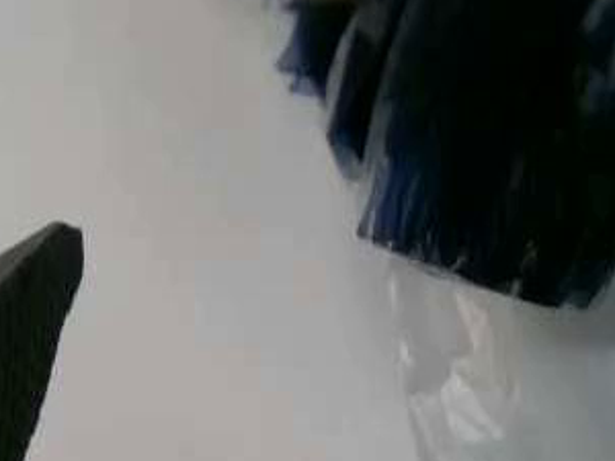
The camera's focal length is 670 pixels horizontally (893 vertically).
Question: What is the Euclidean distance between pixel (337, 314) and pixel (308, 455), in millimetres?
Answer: Approximately 65 mm.

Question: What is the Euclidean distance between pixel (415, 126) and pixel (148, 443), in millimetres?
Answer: Approximately 268 mm.

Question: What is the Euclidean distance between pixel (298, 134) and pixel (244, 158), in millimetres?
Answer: Approximately 25 mm.

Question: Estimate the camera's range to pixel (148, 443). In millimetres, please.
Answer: Approximately 344 mm.

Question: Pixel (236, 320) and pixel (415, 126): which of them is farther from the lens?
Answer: Pixel (236, 320).

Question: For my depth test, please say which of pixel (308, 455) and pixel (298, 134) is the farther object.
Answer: Pixel (308, 455).

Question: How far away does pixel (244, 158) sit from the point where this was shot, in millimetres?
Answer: Approximately 215 mm.

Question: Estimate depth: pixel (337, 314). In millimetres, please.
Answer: Approximately 223 mm.

